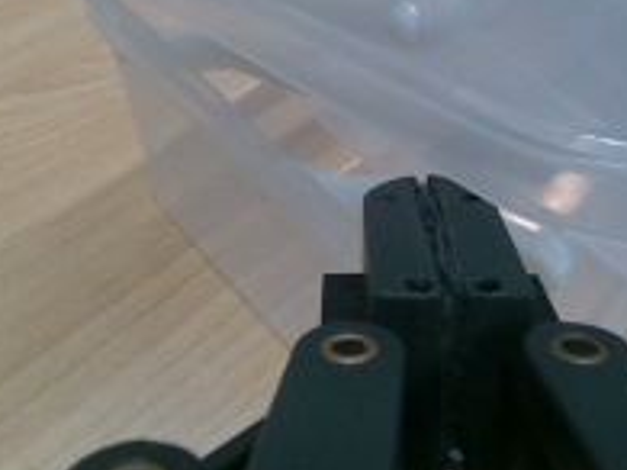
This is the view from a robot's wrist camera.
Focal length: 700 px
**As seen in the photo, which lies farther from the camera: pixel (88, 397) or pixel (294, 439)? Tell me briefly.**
Probably pixel (88, 397).

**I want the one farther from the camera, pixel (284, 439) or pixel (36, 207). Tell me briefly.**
Probably pixel (36, 207).

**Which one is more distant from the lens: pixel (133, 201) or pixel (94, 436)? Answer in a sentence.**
That's pixel (133, 201).

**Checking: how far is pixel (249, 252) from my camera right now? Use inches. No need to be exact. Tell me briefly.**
Close to 9 in.

